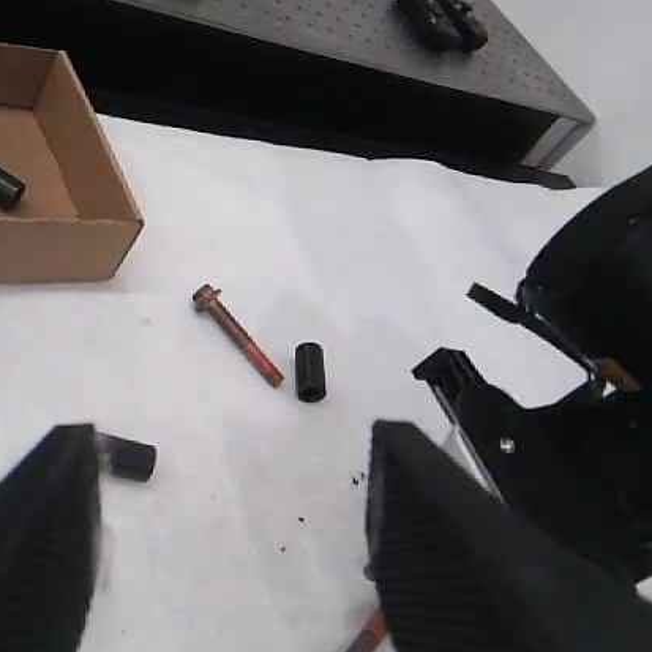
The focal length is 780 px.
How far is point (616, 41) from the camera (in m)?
0.898
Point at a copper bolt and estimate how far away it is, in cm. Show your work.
Location: (207, 297)
Endpoints: (198, 289), (281, 373)
Size in pixels = √((281 − 198)² + (373 − 289)²) = 118 px
Actual size ≈ 7.1 cm
Distance from the camera = focal length × actual size ÷ size in pixels = 780 × 7.1 ÷ 118 = 46.9 cm
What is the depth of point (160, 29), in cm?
58.8
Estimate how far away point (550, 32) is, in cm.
96.6
